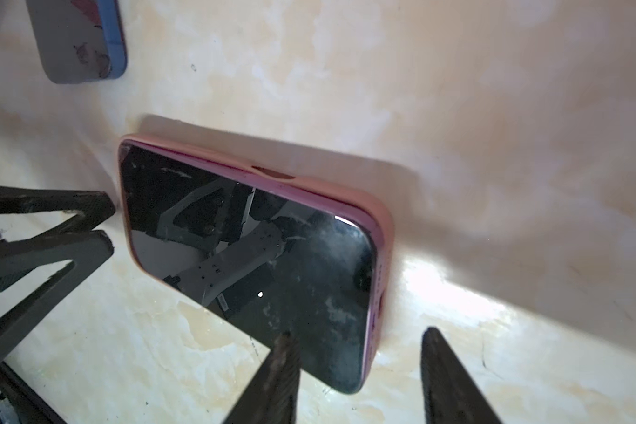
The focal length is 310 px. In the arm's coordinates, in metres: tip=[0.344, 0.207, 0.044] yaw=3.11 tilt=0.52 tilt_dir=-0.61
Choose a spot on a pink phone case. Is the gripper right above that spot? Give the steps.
Pink phone case: at (353, 204)
Spot straight below the gripper: (373, 316)
Gap right in the picture: about -0.009 m
Gap up in the picture: about 0.035 m
Picture right, in the arm's axes = (cos(yaw), sin(yaw)) = (cos(3.11), sin(3.11)) = (-1.000, 0.032)
Picture up, in the arm's axes = (-sin(yaw), cos(yaw)) = (-0.032, -1.000)
Move = gap right * picture right + gap up * picture up = -0.009 * (-1.000, 0.032) + 0.035 * (-0.032, -1.000) = (0.008, -0.035) m
Goal = tip + move = (0.344, 0.207) + (0.008, -0.035) = (0.352, 0.172) m
Length of the move = sqrt(0.008^2 + (-0.035)^2) = 0.036 m
Lined up (within 0.02 m)? 0.036 >= 0.02, so no
